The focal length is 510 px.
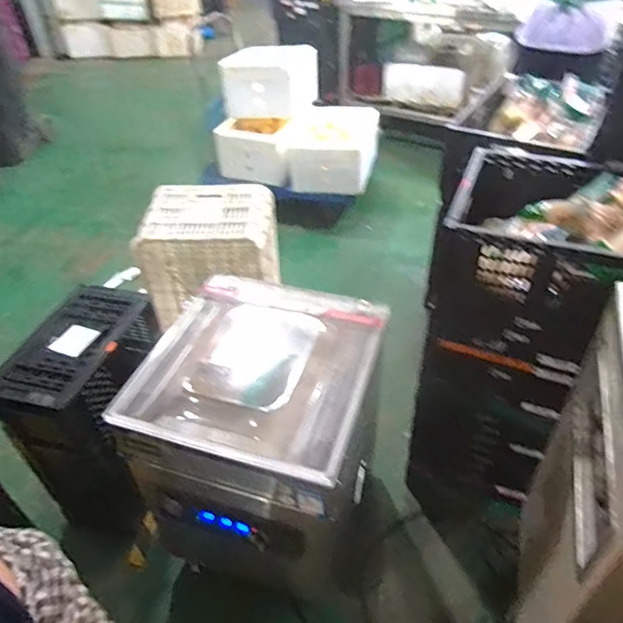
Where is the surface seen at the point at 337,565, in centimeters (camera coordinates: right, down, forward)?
(6.7, 66.7, 133.6)

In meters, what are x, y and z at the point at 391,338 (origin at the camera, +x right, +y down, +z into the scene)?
(0.316, 0.107, 2.014)

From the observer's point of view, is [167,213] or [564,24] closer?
[167,213]

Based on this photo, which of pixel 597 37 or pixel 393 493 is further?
pixel 597 37

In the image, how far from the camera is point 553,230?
1165 mm

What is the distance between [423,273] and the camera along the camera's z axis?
2021 millimetres

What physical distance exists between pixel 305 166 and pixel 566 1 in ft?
4.33

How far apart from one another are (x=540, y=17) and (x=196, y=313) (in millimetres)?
2121

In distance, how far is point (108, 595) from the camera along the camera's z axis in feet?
4.47

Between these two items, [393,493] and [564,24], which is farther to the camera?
[564,24]

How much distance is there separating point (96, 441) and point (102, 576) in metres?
0.36

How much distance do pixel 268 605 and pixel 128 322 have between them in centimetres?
81.2

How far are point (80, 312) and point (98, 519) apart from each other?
592 mm

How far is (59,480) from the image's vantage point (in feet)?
4.63

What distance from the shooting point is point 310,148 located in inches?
98.31

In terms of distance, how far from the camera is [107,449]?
4.829ft

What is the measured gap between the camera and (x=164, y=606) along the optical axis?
134.4 centimetres

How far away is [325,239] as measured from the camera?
259.8cm

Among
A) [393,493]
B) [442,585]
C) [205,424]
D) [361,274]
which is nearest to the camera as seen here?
[205,424]

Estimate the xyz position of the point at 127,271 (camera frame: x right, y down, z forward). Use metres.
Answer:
(-0.864, -0.189, 2.391)

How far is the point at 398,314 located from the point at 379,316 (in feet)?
2.87

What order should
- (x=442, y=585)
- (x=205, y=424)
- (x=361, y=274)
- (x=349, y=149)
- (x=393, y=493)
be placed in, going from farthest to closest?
(x=349, y=149) > (x=361, y=274) > (x=393, y=493) > (x=442, y=585) > (x=205, y=424)

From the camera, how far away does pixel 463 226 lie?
1.00 m
